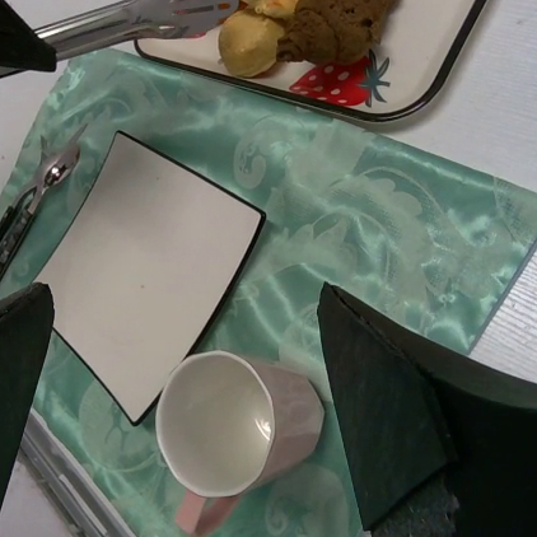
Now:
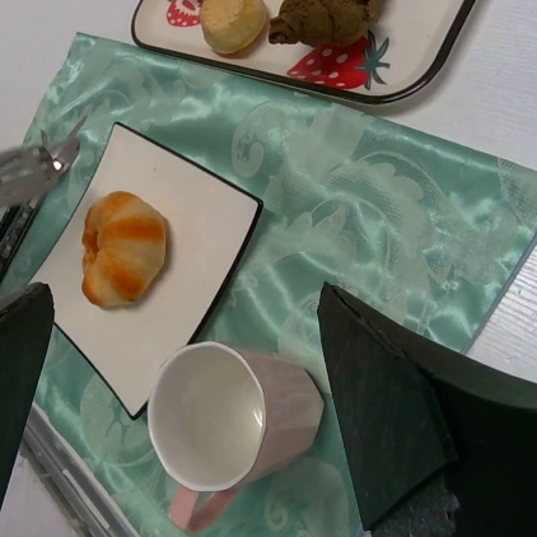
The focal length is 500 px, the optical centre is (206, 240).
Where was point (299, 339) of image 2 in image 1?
[300, 348]
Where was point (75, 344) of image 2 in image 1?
[74, 350]
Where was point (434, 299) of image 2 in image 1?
[432, 311]
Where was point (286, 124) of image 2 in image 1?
[289, 138]
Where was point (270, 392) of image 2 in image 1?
[275, 399]
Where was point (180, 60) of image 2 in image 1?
[182, 71]
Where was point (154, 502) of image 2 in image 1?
[154, 507]
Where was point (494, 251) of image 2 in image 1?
[489, 266]
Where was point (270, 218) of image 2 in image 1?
[271, 229]
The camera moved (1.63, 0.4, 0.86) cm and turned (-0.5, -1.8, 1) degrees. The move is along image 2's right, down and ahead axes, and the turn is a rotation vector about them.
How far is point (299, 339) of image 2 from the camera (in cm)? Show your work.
In image 1: (300, 348)
Lens distortion: small
With the camera's turn undone = (300, 348) rotated by (0.5, 1.8, -1) degrees = (318, 342)
Disparity in x = 318 - 299 = 19 px
Pixels from centre = 318 - 206 = 112 px
Depth = (focal length · move right - pixels from centre · move ahead) / disparity = (500 · 1.63 - 112 · 0.86) / 19 = (815 - 96.32) / 19 = 718.68 / 19 = 37.8 cm
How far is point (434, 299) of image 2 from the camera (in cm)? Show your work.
In image 1: (432, 311)
Lens distortion: small
With the camera's turn undone = (432, 311) rotated by (0.5, 1.8, -1) degrees = (452, 303)
Disparity in x = 452 - 434 = 18 px
Pixels from centre = 452 - 206 = 246 px
Depth = (focal length · move right - pixels from centre · move ahead) / disparity = (500 · 1.63 - 246 · 0.86) / 18 = (815 - 211.56) / 18 = 603.44 / 18 = 33.5 cm
